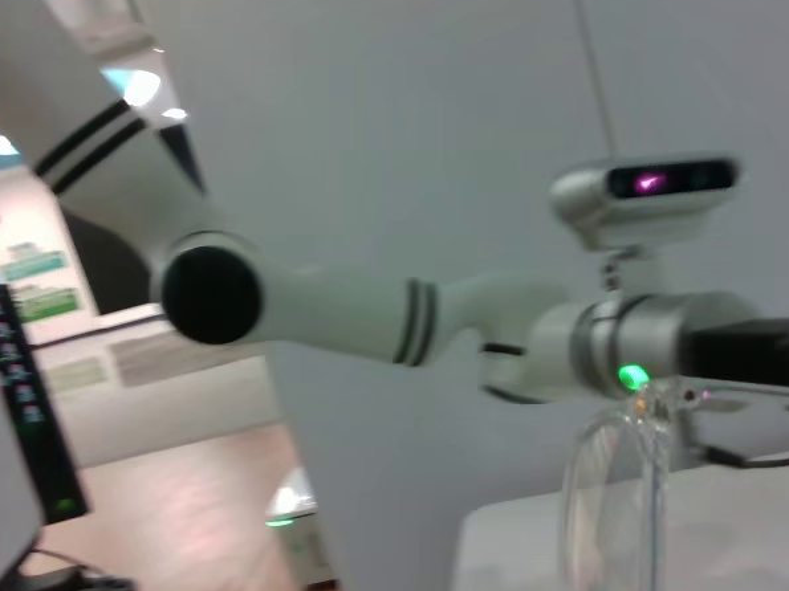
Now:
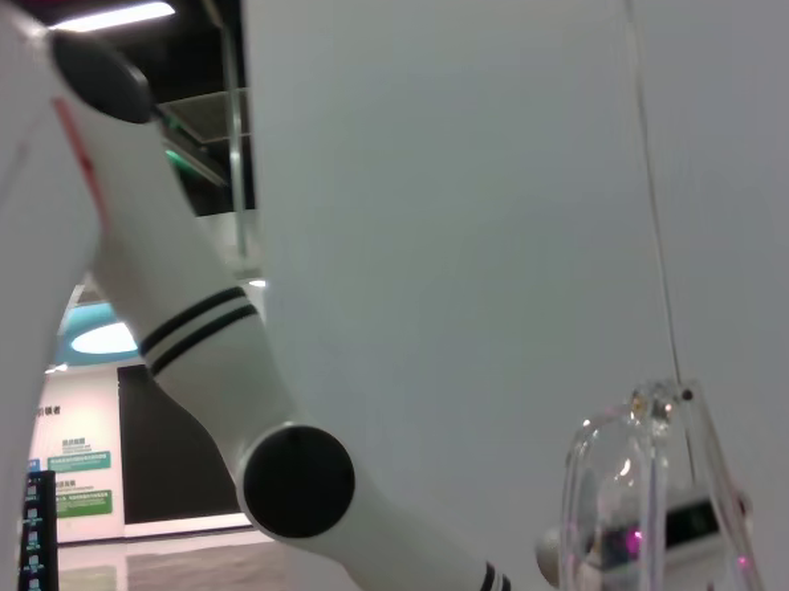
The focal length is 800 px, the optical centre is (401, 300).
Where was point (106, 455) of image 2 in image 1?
[59, 254]
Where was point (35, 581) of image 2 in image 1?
[24, 387]
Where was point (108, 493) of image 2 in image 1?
[71, 291]
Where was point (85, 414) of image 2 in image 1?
[24, 217]
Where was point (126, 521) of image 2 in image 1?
[98, 313]
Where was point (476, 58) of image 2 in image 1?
out of view
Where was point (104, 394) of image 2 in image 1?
[40, 195]
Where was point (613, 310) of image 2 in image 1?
[537, 36]
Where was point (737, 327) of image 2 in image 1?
[661, 34]
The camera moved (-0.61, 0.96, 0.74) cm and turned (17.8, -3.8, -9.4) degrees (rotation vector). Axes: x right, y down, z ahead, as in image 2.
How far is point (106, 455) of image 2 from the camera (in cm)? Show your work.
Match in image 1: (59, 254)
Lens distortion: small
Corrected for the turn = (59, 254) rotated by (-17.8, 3.8, 9.4) degrees = (106, 452)
Shift in y = 452 - 455 = -3 px, too small to triangulate
Estimated depth: about 729.5 cm
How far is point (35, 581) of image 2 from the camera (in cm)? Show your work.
Match in image 1: (24, 387)
Lens distortion: small
Corrected for the turn = (24, 387) rotated by (-17.8, 3.8, 9.4) degrees = (32, 584)
Shift in x = 32 - 35 = -3 px, too small to triangulate
Estimated depth: about 110.3 cm
